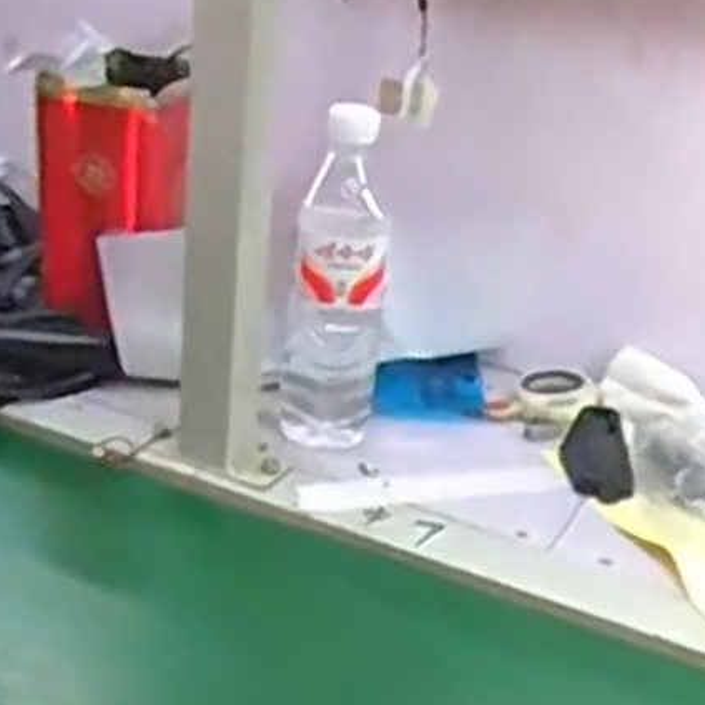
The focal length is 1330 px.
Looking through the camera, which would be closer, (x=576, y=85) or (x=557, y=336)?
(x=576, y=85)

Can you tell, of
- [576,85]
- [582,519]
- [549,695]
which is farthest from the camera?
[576,85]

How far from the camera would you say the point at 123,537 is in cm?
80.9

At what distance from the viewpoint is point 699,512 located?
838 millimetres

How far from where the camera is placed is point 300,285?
32.88 inches

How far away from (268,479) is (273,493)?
0.01 m

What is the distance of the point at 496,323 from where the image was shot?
104.6 cm

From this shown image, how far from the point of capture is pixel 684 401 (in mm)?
954

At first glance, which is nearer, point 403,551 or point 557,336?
point 403,551

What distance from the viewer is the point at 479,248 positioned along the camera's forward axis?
3.347 feet

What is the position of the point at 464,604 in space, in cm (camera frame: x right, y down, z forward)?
(6.5, 14.7, 76.9)

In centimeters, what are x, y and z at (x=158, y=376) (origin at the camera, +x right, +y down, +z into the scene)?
(-13.8, 1.8, 96.5)

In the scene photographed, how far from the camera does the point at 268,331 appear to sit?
0.87 meters

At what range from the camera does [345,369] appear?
0.89m

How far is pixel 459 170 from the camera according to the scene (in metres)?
0.98

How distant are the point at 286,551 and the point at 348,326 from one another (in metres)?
0.16

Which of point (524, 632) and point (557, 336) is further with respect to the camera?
point (557, 336)

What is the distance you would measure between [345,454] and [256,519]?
9.8 centimetres

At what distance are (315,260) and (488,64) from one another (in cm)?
20.4

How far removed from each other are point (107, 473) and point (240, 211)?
19.6 centimetres

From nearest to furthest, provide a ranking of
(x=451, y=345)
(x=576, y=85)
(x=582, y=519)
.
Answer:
(x=582, y=519) → (x=576, y=85) → (x=451, y=345)

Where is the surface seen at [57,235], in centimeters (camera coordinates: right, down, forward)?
(-21.5, -8.5, 99.6)
